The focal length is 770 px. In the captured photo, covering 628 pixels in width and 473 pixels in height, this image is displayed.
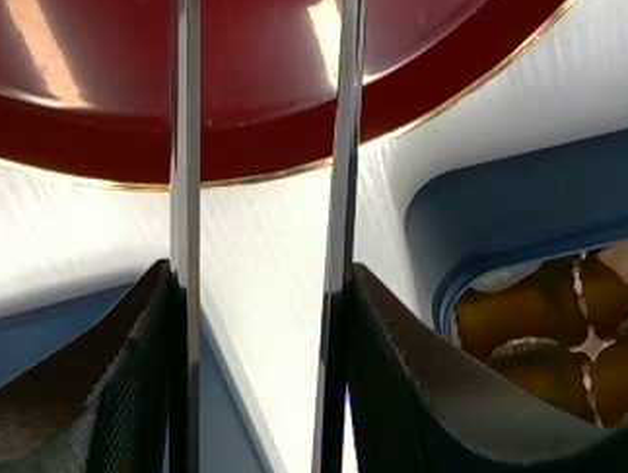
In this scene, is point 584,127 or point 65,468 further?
point 584,127

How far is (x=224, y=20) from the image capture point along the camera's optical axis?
0.785ft

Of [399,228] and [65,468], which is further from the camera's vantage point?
[399,228]

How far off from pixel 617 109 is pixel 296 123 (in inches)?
4.46

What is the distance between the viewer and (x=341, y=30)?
0.242 m

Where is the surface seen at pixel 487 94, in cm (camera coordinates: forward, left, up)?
(26.3, -5.9, 4.9)

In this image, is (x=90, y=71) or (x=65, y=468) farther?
(x=90, y=71)

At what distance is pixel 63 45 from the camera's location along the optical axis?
240 millimetres

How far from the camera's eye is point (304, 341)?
317 mm

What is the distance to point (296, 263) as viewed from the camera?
0.296 metres

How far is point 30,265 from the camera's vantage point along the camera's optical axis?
289 millimetres

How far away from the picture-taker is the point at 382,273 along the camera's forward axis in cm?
30.1

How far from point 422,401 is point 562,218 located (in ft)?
0.559

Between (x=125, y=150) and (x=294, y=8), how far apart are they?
2.86 inches

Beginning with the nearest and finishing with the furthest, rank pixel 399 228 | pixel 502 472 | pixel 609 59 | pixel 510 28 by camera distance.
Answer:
pixel 502 472, pixel 510 28, pixel 609 59, pixel 399 228

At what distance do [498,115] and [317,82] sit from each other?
0.066 meters

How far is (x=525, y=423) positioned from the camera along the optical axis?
0.075 m

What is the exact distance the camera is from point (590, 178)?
253mm

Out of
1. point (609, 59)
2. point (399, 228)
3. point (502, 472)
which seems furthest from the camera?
point (399, 228)

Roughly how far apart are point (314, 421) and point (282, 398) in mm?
19

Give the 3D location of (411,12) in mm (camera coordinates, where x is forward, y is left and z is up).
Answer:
(241, -31, 71)

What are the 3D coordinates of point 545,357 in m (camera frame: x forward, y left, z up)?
(0.309, -0.091, -0.047)

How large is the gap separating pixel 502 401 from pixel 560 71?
0.666ft
